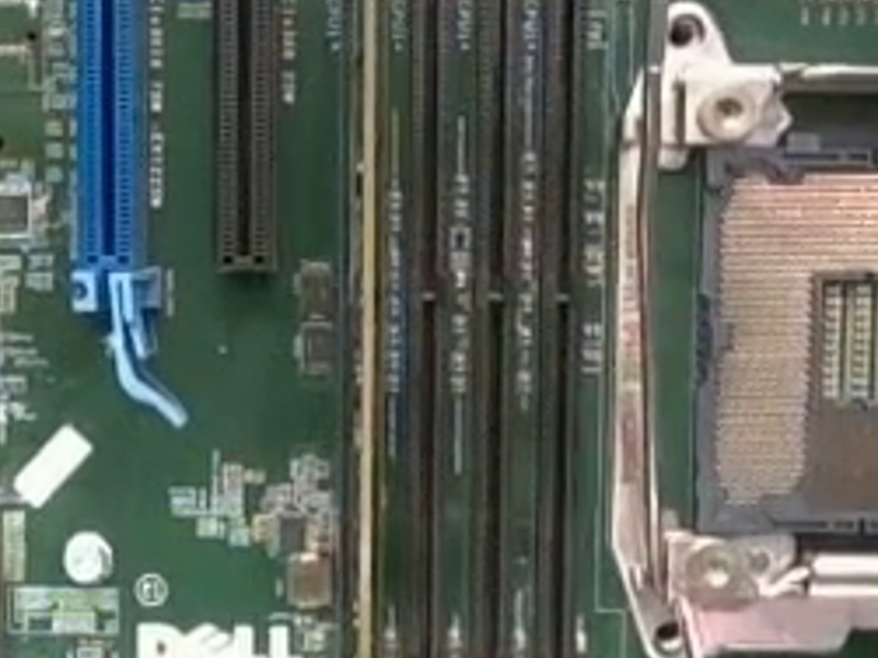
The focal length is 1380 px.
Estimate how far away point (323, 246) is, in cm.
21.6
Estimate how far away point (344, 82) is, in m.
0.213
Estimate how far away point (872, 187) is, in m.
0.211
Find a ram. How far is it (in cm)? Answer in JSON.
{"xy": [369, 201], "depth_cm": 20.8}
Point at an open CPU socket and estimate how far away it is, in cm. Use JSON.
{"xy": [865, 341], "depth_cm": 21.3}
